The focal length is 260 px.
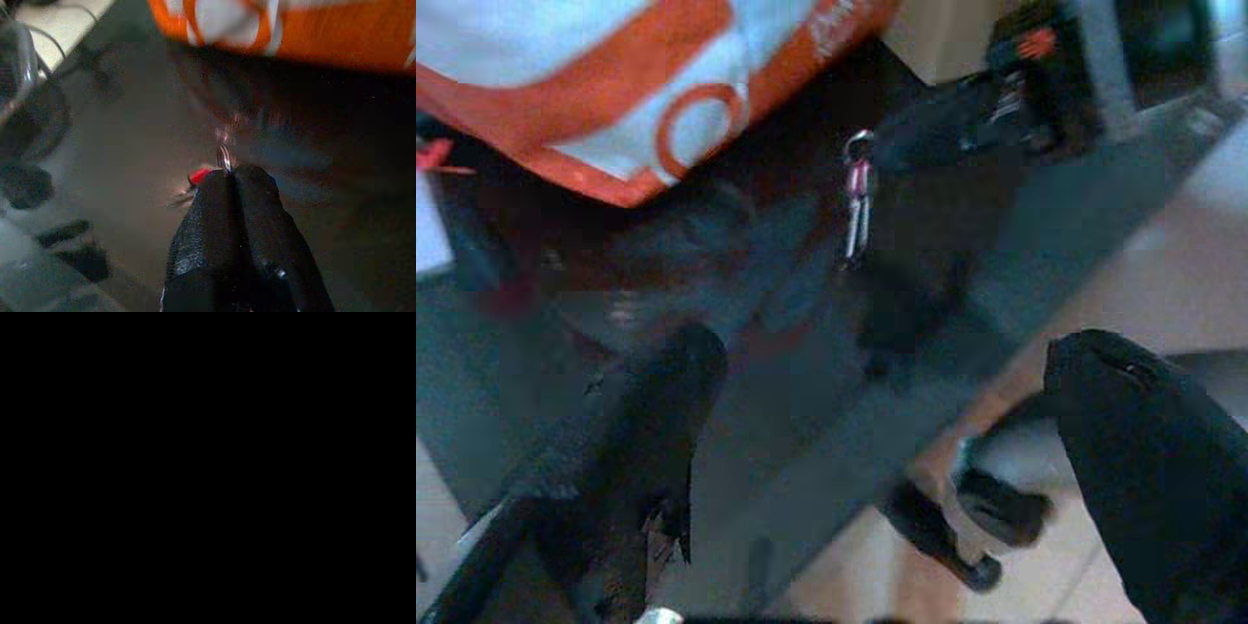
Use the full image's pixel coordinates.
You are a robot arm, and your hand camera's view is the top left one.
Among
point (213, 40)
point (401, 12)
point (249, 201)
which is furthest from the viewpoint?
point (213, 40)

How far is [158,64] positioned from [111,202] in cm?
9.8

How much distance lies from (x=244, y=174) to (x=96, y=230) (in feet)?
0.328

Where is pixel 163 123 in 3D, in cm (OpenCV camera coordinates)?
(-2.7, -1.8, 16.1)

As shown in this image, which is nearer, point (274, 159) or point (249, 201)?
point (249, 201)

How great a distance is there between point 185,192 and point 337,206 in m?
0.076

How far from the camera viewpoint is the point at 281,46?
5.61 inches

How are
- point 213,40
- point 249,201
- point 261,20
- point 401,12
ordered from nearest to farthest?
point 249,201 → point 401,12 → point 261,20 → point 213,40

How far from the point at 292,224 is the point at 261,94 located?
106 millimetres

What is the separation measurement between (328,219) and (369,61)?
0.081 meters

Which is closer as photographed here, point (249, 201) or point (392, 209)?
point (249, 201)

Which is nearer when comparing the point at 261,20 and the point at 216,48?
the point at 261,20

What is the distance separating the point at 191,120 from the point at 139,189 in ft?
0.167

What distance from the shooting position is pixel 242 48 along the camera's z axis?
160 millimetres

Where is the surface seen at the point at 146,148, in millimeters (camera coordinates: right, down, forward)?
(-36, -3, 156)

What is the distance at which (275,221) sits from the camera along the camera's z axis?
2.52 inches

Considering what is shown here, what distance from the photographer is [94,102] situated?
179mm

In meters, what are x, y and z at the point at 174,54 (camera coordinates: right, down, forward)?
(-0.023, -0.069, 0.182)

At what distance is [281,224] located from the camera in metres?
0.064

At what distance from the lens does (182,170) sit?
0.476ft

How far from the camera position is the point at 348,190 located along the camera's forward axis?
0.412ft

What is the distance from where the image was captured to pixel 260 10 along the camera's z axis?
0.420 feet

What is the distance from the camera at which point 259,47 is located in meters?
0.151
